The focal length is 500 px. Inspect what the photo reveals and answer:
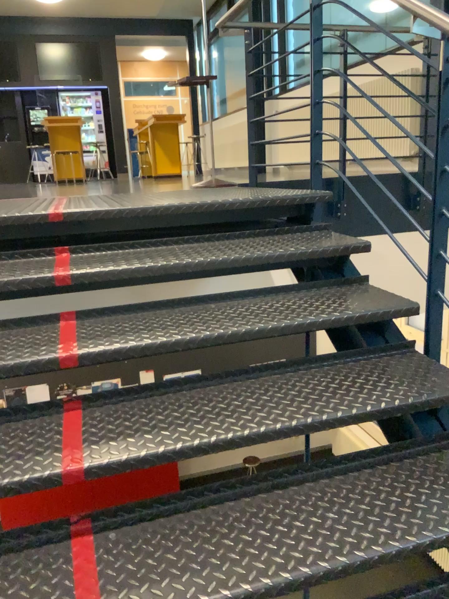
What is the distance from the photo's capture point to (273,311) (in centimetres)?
165

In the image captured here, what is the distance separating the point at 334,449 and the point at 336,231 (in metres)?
1.27

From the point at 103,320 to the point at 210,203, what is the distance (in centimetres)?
72

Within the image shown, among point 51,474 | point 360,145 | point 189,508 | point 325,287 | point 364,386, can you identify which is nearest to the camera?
point 51,474

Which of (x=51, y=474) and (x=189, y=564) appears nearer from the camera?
(x=189, y=564)

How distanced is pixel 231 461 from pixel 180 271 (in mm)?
719

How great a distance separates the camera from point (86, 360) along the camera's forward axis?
1.40m

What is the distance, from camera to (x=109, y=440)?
1.25 m

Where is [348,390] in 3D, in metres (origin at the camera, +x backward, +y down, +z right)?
(-1.44, 0.28, 0.36)

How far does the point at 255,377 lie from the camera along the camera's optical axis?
5.06 feet

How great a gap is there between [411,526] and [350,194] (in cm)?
259

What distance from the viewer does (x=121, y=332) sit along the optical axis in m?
1.52

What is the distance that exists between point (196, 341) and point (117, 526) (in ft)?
1.76

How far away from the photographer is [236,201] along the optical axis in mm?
2115

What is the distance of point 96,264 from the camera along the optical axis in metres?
1.69

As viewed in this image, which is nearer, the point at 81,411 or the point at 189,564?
the point at 189,564

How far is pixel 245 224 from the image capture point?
216 centimetres

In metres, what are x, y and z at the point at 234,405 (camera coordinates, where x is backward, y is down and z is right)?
(-1.39, 0.31, 0.03)

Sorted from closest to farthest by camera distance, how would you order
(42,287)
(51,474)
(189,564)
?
(189,564), (51,474), (42,287)

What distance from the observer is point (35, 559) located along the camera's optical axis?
3.63 feet

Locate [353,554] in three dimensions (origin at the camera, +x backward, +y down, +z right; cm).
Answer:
(-108, 57, 28)

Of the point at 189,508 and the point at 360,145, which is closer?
the point at 189,508

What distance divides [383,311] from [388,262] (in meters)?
2.21
